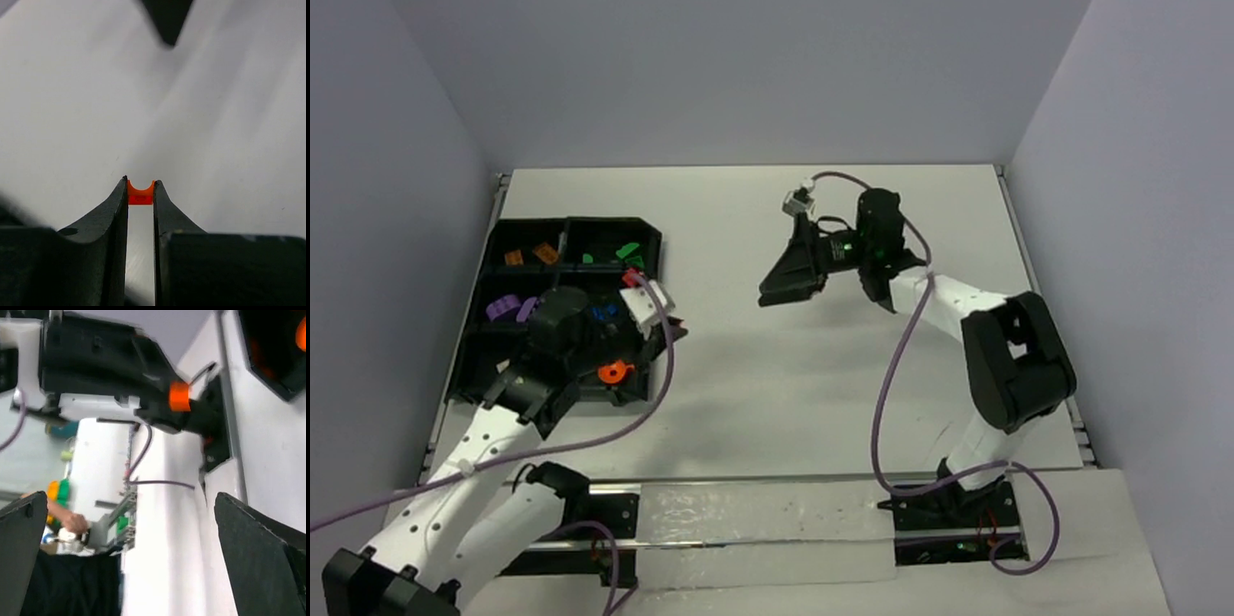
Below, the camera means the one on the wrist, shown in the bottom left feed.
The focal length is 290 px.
[request] the depth at point (211,376) (cm)?
[reply] 61.3 centimeters
[request] What's the length of the vector from point (219,557) to the held orange lego at (178,396) (cm)?
[reply] 32.2 centimeters
[request] what depth is the held orange lego at (178,396) at
[cm]
[reply] 23.6 centimeters
